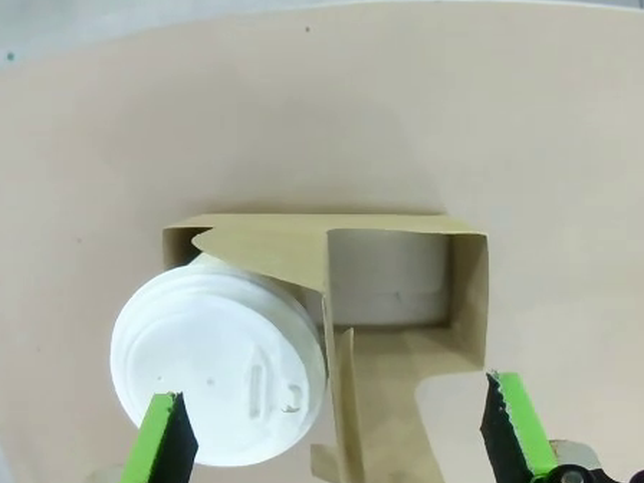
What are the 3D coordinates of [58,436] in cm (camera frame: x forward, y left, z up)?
(38.1, 22.4, -16.3)

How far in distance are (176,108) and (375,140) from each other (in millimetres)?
143

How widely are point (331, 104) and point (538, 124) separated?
15.3 cm

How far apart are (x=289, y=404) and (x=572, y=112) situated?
305 millimetres

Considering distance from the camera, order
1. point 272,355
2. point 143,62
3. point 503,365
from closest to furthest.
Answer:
1. point 272,355
2. point 143,62
3. point 503,365

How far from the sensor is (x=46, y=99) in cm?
34.8

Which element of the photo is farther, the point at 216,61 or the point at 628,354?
the point at 628,354

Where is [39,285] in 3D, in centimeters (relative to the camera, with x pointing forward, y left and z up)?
(36.6, 22.1, -3.3)

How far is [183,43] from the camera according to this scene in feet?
1.135

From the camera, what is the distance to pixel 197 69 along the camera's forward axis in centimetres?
34.9

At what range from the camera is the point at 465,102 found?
0.354 m

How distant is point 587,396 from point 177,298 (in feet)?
1.155

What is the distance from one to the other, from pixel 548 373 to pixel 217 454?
0.946ft

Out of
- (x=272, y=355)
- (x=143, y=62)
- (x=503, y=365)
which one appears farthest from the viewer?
(x=503, y=365)

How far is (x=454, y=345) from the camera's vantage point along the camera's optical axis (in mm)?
339

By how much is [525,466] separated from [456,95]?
11.92 inches

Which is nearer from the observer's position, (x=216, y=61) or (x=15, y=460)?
(x=216, y=61)

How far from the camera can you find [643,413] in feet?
1.262

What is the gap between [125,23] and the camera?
116.8cm

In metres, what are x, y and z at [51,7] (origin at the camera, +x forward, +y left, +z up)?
(1.163, 0.720, 0.626)

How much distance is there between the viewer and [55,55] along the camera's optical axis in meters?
0.344

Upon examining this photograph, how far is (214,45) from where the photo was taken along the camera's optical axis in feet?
1.138
